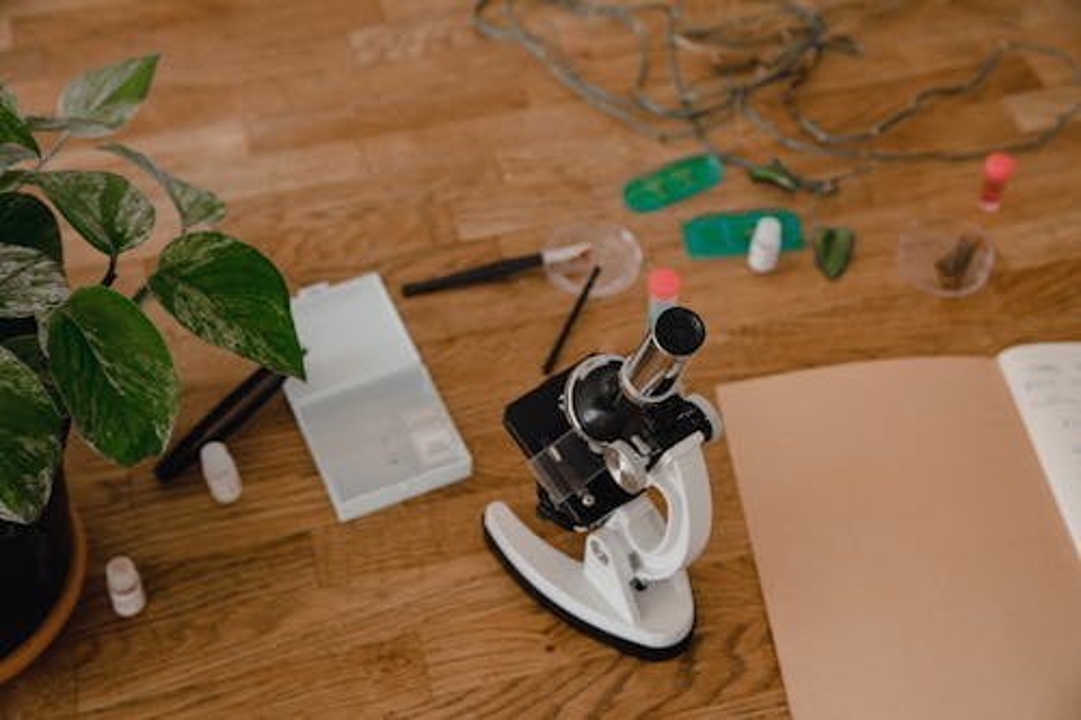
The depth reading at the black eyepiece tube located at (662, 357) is 3.2 feet.
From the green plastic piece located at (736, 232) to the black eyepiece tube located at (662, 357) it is 1.2 feet.
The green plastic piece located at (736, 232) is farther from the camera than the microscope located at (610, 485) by 0.8 feet.
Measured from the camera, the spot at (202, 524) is 4.0 feet away.
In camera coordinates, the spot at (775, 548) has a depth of 3.9 feet.
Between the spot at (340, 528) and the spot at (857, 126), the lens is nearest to the spot at (340, 528).
